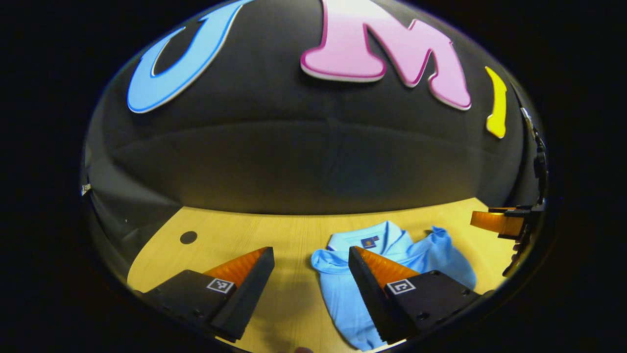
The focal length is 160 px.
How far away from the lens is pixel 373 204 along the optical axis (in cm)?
32.4

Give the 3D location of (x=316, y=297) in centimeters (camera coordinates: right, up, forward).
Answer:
(0.6, -21.6, 18.7)

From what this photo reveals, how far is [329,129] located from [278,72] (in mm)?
115

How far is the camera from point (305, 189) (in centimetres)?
28.3

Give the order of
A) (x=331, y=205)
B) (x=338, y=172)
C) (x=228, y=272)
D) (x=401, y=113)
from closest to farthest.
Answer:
1. (x=228, y=272)
2. (x=401, y=113)
3. (x=338, y=172)
4. (x=331, y=205)

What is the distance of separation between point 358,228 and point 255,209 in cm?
24.3

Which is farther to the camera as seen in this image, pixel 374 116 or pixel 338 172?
pixel 338 172

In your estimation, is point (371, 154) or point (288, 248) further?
point (288, 248)

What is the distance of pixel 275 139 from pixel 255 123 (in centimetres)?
3.9

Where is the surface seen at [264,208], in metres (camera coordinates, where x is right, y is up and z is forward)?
(-0.108, -0.070, 0.332)

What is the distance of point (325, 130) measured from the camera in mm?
210

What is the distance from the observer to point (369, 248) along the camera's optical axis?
0.274m

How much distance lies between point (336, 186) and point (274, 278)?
22.3 centimetres

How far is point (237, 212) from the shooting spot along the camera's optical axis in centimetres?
37.6

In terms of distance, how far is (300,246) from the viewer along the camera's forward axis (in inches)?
11.58

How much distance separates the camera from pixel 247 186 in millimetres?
272

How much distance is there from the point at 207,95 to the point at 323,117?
17.6 cm

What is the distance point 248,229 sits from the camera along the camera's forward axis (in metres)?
0.331

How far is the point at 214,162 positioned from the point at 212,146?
0.034 m

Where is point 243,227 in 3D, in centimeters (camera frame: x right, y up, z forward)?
(-16.9, -12.7, 33.6)

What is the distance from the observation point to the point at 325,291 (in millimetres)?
195

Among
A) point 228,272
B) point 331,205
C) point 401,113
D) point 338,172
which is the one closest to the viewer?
point 228,272

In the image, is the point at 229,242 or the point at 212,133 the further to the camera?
the point at 229,242
